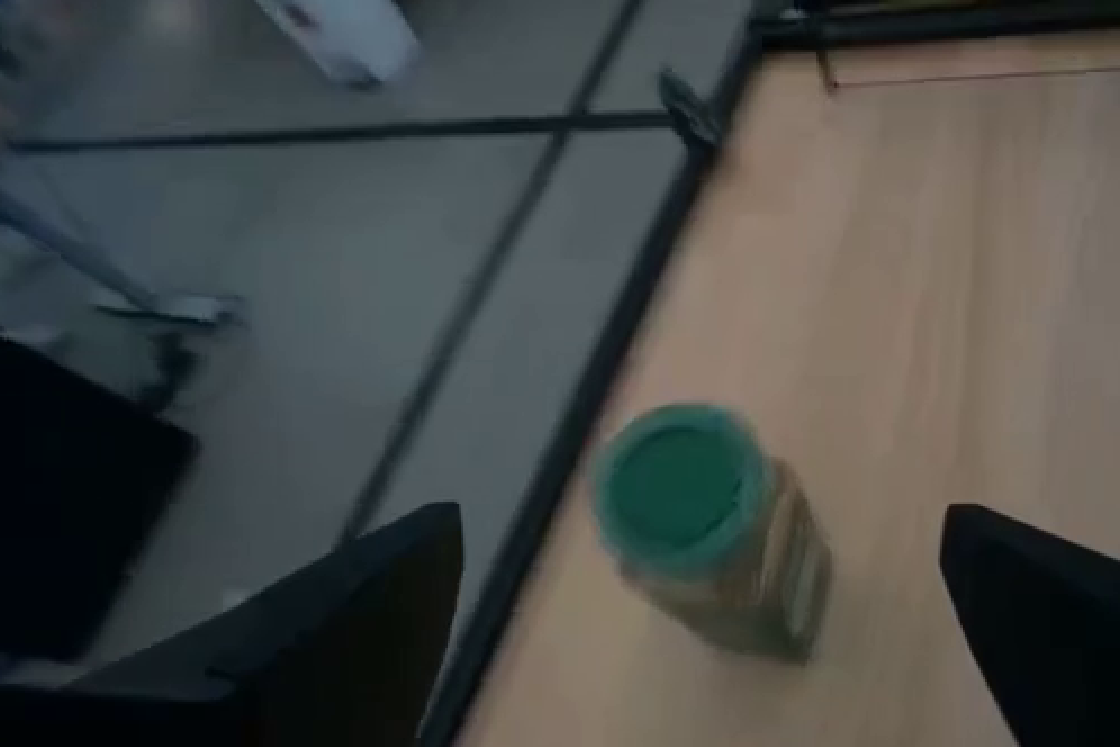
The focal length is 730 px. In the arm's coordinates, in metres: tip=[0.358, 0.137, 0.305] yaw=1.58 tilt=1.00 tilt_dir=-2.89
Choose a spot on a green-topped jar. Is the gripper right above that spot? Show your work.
Green-topped jar: at (698, 529)
Going straight down, the gripper lands at: (847, 739)
Offset right in the picture ≈ -0.015 m
Offset up in the picture ≈ 0.026 m
Picture right, in the arm's axes = (cos(yaw), sin(yaw)) = (cos(1.58), sin(1.58)) = (-0.009, 1.000)
Picture up, in the arm's axes = (-sin(yaw), cos(yaw)) = (-1.000, -0.009)
Move = offset right × picture right + offset up × picture up = -0.015 × (-0.009, 1.000) + 0.026 × (-1.000, -0.009) = (-0.026, -0.015) m
Goal = tip + move = (0.358, 0.137) + (-0.026, -0.015) = (0.332, 0.122) m
Distance to move = √((-0.026)² + (-0.015)²) = 0.030 m
Lined up (within 0.02 m)? 0.030 ≥ 0.02, so no
